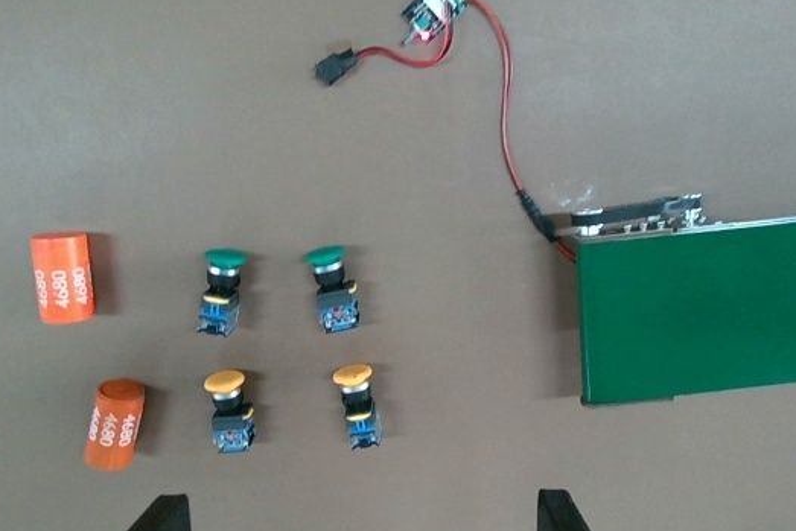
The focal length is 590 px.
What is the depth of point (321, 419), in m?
0.618
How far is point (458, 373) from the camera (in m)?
0.604
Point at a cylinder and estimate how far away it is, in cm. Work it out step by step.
Location: (60, 254)
Endpoints: (58, 233), (67, 323)
Size in pixels = √((67 - 58)² + (323 - 233)²) = 90 px
Physical size ≈ 8.4 cm
Depth = focal length · physical size / size in pixels = 590 · 8.4 / 90 = 55.1 cm
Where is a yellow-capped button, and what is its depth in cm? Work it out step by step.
Location: (226, 382)
Endpoints: (206, 381), (244, 381)
Size in pixels = 244 - 206 = 38 px
Physical size ≈ 3.8 cm
Depth = focal length · physical size / size in pixels = 590 · 3.8 / 38 = 59.0 cm
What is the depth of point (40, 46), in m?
0.532
